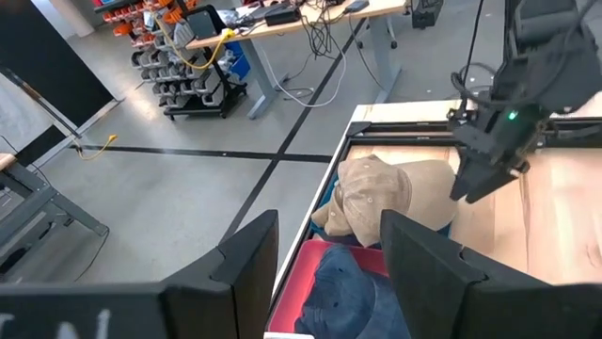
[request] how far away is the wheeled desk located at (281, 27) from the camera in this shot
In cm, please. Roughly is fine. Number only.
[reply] 212
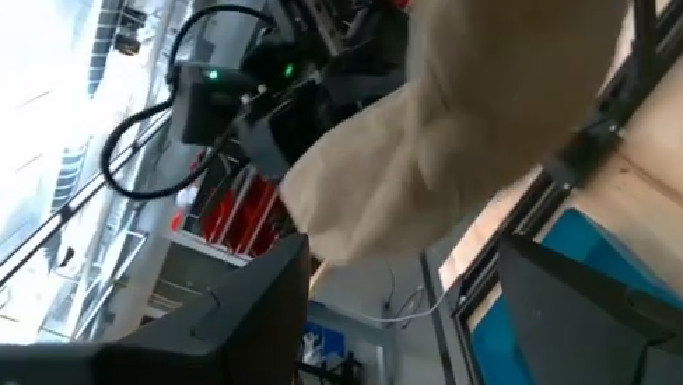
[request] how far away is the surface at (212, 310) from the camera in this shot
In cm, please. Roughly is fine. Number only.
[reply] 7
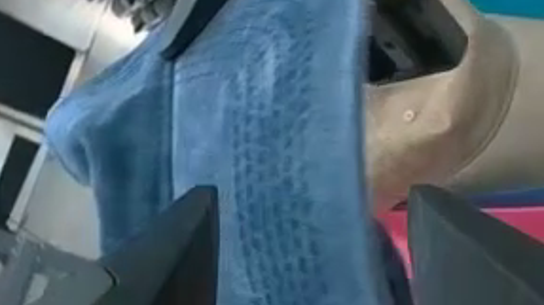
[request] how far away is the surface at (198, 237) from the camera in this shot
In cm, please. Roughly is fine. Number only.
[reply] 9
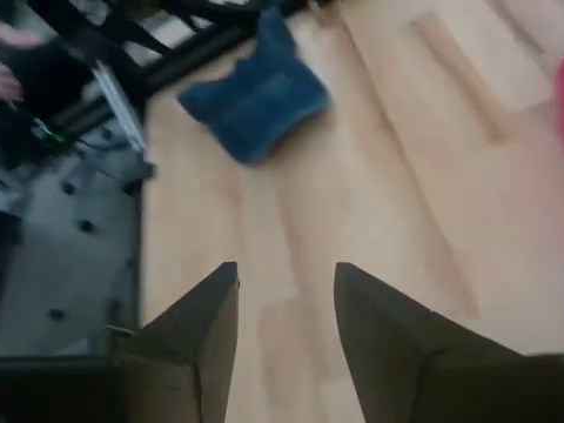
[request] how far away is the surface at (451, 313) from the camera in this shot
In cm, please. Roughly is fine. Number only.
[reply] 31
